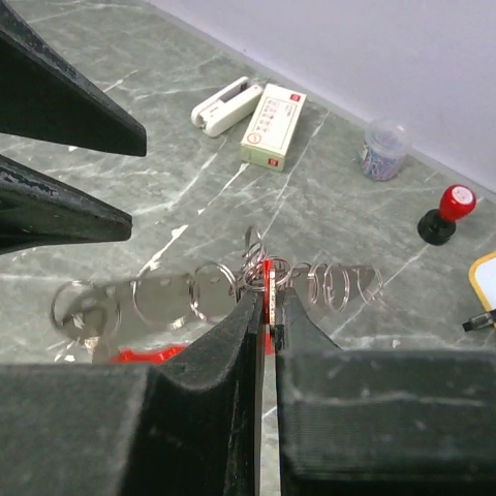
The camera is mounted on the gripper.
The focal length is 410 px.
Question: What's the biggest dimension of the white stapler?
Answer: 101 millimetres

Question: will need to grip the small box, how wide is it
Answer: 54 millimetres

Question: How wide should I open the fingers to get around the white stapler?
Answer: 44 millimetres

